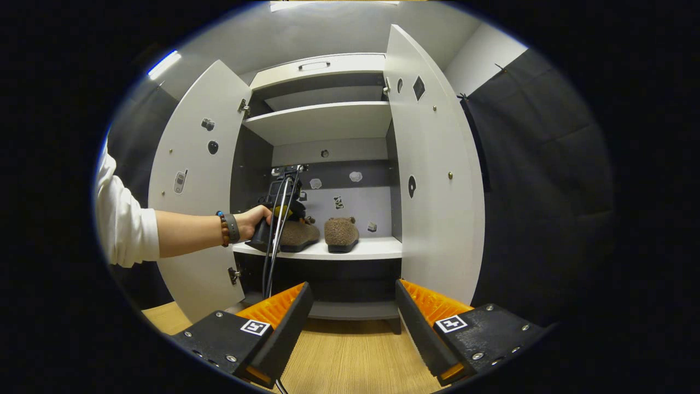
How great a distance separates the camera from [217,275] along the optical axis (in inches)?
12.24

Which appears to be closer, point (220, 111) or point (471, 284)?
point (471, 284)

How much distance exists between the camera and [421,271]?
0.232 m

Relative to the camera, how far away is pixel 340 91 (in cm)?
52.0

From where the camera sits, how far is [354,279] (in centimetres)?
59.3

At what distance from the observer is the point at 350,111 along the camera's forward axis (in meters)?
0.457

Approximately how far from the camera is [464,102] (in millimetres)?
813

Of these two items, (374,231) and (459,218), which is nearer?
(459,218)

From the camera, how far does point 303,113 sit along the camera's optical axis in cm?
44.0

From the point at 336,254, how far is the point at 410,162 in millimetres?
272

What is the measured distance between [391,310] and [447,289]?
0.304 meters

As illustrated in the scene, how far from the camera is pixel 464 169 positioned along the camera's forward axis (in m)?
0.127

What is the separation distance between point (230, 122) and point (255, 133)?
0.163 m

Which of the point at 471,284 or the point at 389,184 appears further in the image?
the point at 389,184

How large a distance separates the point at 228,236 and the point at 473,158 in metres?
0.357

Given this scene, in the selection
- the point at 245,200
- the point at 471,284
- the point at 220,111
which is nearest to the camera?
the point at 471,284

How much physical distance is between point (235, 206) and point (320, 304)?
1.355 ft

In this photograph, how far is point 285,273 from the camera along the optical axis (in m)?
0.618

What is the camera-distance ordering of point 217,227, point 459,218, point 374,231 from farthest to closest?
1. point 374,231
2. point 217,227
3. point 459,218

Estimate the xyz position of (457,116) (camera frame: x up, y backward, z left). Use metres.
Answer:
(0.089, -0.122, -0.098)

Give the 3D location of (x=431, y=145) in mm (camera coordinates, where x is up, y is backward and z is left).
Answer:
(80, -194, -101)

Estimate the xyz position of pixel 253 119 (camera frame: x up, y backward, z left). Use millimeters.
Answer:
(296, -436, 313)

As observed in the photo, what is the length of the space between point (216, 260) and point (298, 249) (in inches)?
9.15
